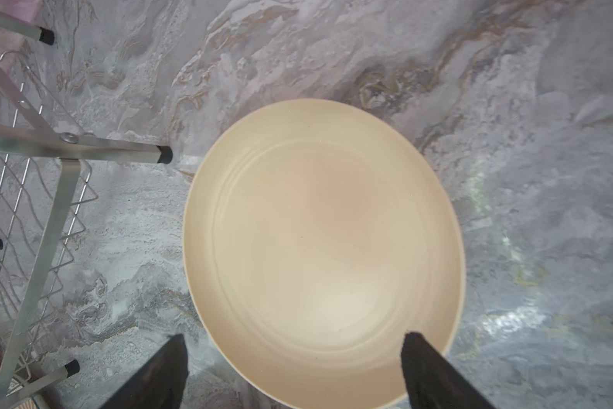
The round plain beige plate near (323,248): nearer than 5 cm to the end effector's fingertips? no
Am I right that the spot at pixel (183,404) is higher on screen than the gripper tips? no
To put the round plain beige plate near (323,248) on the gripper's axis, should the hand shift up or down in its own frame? down
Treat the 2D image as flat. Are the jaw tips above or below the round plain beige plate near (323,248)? below
